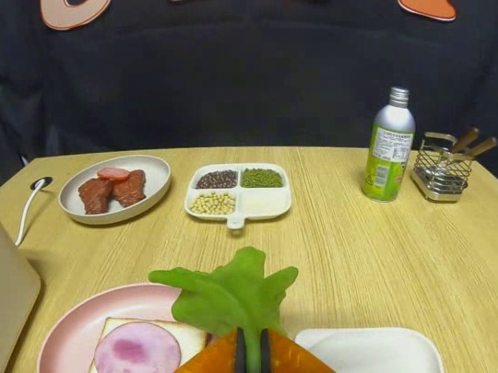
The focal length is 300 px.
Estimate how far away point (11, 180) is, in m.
0.565
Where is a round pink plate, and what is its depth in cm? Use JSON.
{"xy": [65, 355], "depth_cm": 21.1}
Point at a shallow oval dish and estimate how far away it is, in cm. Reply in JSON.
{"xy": [145, 171], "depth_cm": 55.5}
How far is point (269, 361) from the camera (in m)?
0.108
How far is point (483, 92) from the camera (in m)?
0.578
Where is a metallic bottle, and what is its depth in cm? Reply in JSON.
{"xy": [390, 147], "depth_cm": 41.1}
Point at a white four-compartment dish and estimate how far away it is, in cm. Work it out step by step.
Pixel: (266, 204)
Endpoints: (185, 196), (291, 196)
Apparent span = 291 − 185 = 106 px
True span ≈ 16.7 cm
Distance from the camera = focal length × true span / apparent span = 300 × 16.7 / 106 = 47.3 cm
